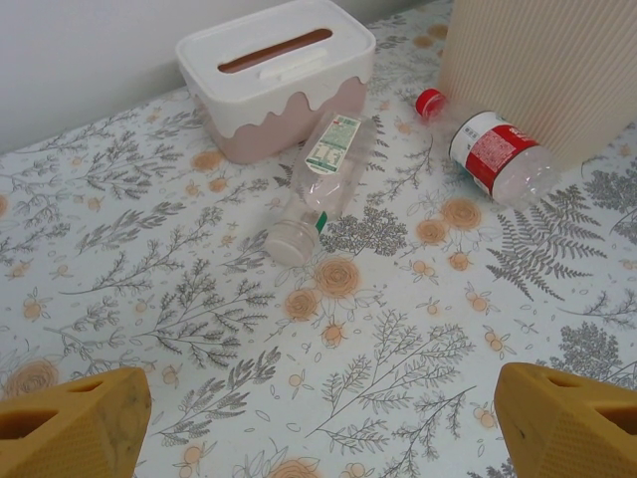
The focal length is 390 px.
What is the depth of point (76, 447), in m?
0.07
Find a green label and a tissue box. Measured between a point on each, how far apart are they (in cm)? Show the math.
Green label: at (325, 156), depth ≈ 35.7 cm
Tissue box: at (264, 72), depth ≈ 37.8 cm
Difference in the image plane ≈ 10.5 cm
Depth difference = 37.8 − 35.7 = 2.1 cm
Distance = √(difference in the image plane² + depth difference²) = √(10.5² + 2.1²) = 10.7 cm
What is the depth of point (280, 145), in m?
0.43
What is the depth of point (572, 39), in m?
0.32
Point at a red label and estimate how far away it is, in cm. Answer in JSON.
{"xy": [503, 141], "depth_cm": 35.6}
